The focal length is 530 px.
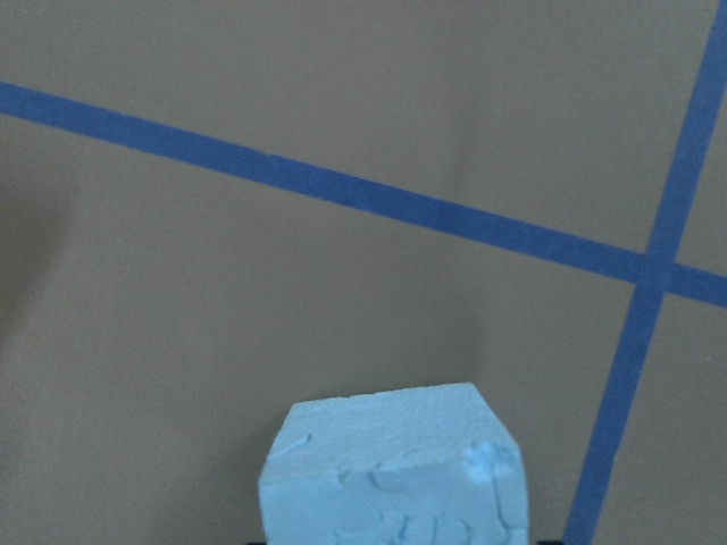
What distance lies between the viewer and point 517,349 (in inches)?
7.33

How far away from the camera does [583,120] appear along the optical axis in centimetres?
18.5

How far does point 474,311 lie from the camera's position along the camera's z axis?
0.607 feet

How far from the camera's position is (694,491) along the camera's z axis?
0.19 metres

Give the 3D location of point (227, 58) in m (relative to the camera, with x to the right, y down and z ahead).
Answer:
(-0.046, -0.074, 0.180)

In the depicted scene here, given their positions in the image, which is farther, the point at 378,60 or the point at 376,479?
the point at 378,60

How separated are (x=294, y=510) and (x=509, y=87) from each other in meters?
0.15

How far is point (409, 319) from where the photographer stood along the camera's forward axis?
0.606 feet

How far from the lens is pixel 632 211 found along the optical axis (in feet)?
0.61

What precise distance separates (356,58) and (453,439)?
12.8 cm

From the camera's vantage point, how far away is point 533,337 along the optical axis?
186mm

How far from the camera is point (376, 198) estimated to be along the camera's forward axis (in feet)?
0.60

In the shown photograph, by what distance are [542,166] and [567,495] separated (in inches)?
4.65

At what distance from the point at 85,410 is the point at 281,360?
7.0cm

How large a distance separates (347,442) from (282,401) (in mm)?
46

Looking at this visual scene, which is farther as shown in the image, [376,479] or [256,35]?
[256,35]

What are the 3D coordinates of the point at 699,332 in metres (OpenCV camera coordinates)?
(0.120, 0.021, 0.188)

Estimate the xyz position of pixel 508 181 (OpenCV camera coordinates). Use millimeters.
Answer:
(51, -33, 184)

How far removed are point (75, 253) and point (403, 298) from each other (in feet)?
0.38

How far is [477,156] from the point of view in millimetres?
184
